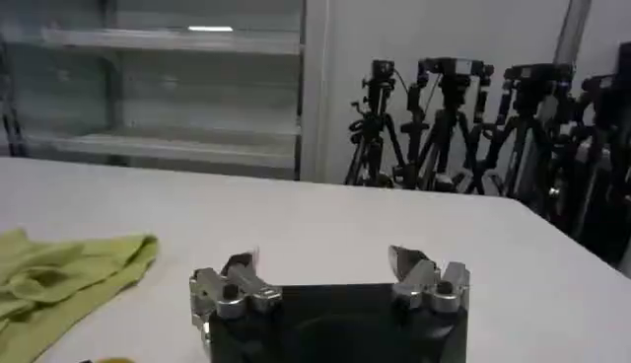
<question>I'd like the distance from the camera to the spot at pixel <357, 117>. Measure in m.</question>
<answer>1.549m.</answer>
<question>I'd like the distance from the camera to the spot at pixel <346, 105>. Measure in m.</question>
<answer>1.542m.</answer>
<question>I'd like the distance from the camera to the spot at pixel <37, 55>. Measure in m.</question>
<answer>1.116m.</answer>
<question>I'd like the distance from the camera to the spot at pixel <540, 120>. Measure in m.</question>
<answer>1.135m.</answer>
